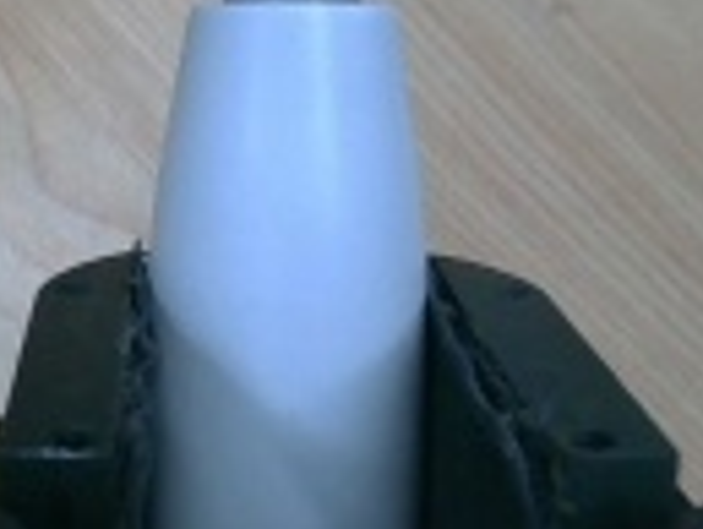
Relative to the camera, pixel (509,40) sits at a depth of 9.0 inches.
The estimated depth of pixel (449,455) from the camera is 3.6 inches.
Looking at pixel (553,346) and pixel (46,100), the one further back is pixel (46,100).
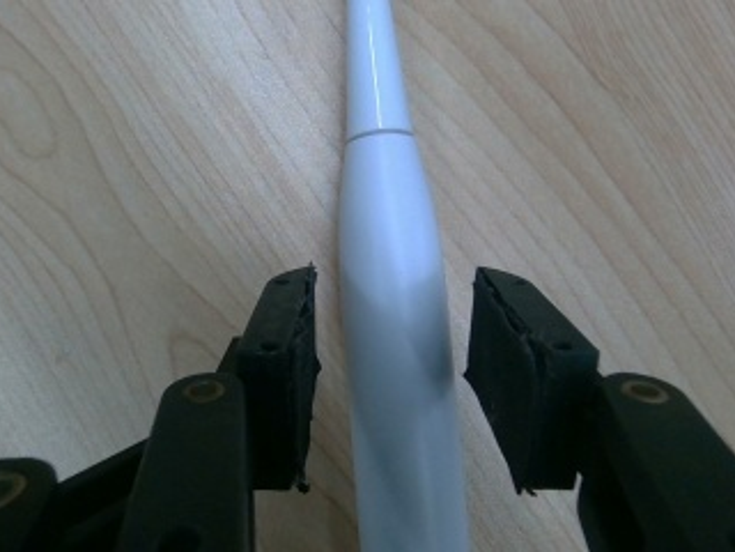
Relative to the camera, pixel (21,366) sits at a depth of 4.6 inches.
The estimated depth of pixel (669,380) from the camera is 5.5 inches.
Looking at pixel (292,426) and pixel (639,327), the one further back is pixel (639,327).
